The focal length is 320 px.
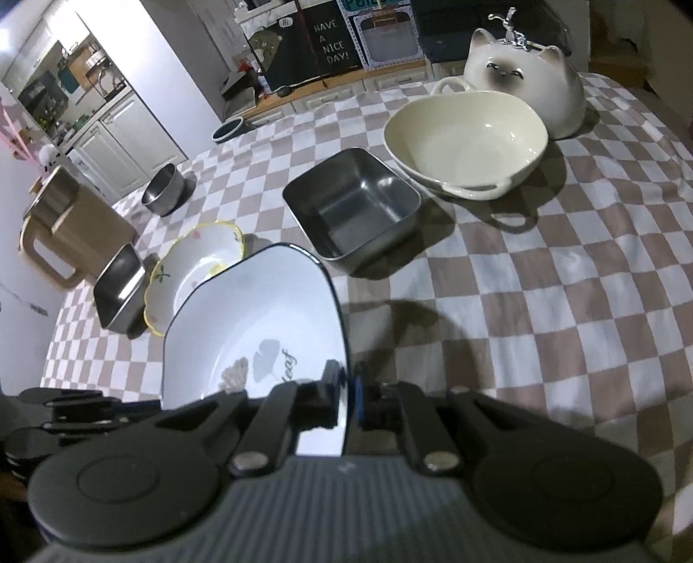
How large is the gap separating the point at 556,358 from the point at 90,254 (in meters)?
0.659

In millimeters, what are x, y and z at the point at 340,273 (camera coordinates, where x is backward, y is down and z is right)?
(-310, -22, -6)

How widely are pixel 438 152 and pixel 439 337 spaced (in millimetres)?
233

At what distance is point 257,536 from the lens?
37 millimetres

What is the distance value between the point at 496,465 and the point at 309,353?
0.138 meters

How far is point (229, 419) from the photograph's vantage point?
0.074m

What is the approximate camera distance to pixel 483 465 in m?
0.053

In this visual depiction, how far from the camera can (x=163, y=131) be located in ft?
6.156

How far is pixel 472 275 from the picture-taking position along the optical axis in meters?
0.270

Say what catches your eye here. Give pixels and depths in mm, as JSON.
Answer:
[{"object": "cream two-handled ceramic bowl", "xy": [466, 141], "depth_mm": 352}, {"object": "white cat-shaped jar", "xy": [524, 74], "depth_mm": 265}]

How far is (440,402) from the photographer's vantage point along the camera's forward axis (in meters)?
0.086

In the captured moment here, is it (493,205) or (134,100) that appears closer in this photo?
(493,205)

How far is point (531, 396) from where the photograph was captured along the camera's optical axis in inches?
8.15

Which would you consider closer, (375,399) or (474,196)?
(375,399)

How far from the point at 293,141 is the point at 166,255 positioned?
25.7 centimetres

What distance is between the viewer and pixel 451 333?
0.252 meters

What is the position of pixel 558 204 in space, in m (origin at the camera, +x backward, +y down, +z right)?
(-0.275, -0.096, 0.220)

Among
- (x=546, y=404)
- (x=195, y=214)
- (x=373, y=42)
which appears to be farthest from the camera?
(x=373, y=42)
